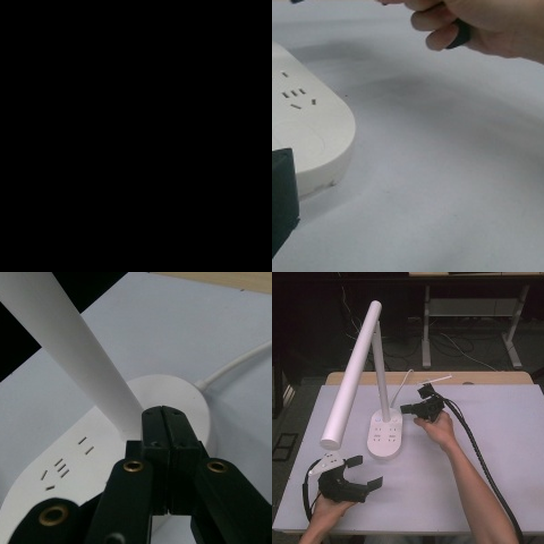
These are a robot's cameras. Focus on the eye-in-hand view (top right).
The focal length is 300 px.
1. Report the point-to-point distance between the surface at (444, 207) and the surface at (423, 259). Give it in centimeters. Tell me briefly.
My estimate is 4.4 cm.
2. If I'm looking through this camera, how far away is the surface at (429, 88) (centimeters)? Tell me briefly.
Roughly 33.3 cm from the viewpoint.
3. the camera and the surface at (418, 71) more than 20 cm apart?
Yes
